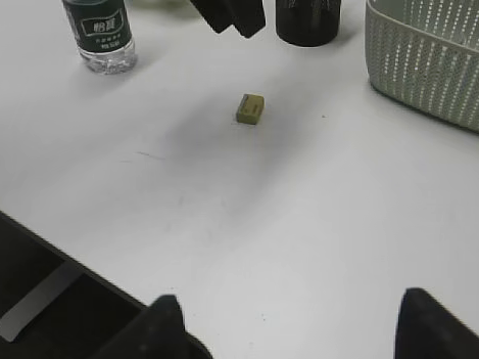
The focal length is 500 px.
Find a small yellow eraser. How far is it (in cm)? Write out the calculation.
Location: (251, 106)
Endpoints: (246, 123), (255, 95)
Span in pixels = sqrt((255 - 246)^2 + (123 - 95)^2) = 29 px
Real span: about 3.2 cm
Distance from the camera = focal length * real span / span in pixels = 500 * 3.2 / 29 = 55.2 cm
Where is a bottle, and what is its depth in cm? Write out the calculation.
Location: (97, 20)
Endpoints: (75, 40), (129, 27)
Span in pixels = sqrt((129 - 75)^2 + (40 - 27)^2) = 56 px
Real span: about 5.7 cm
Distance from the camera = focal length * real span / span in pixels = 500 * 5.7 / 56 = 50.9 cm
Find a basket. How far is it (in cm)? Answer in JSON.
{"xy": [478, 63], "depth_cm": 44.3}
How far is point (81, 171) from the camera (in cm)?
46.5
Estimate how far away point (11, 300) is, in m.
1.169
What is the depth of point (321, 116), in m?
0.518
